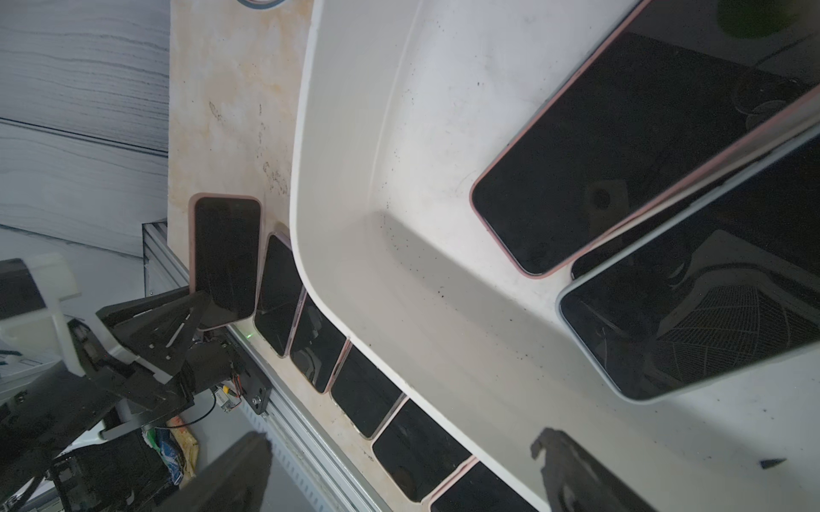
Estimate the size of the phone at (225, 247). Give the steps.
Actual size ≈ 13.9 cm
Endpoints: (224, 325), (226, 195)
Size in the image = √((226 - 224)² + (325 - 195)²) = 130 px
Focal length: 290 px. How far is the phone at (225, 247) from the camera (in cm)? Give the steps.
Depth = focal length × actual size / size in the image = 290 × 13.9 / 130 = 31.0 cm
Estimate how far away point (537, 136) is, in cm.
16.2
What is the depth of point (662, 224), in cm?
14.3
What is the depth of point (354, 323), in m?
0.206
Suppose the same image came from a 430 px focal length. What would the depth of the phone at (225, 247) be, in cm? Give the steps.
Depth = focal length × actual size / size in the image = 430 × 13.9 / 130 = 46.0 cm
